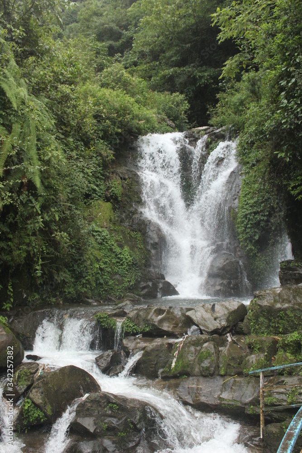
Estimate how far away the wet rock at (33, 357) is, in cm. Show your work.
Edges: (26, 355), (40, 359)
True span ≈ 32.7 cm
Apparent span = sqrt((40 - 26)^2 + (359 - 355)^2) = 15 px
Focal length ≈ 320 px
Depth = focal length * true span / apparent span = 320 * 32.7 / 15 = 697.6 cm
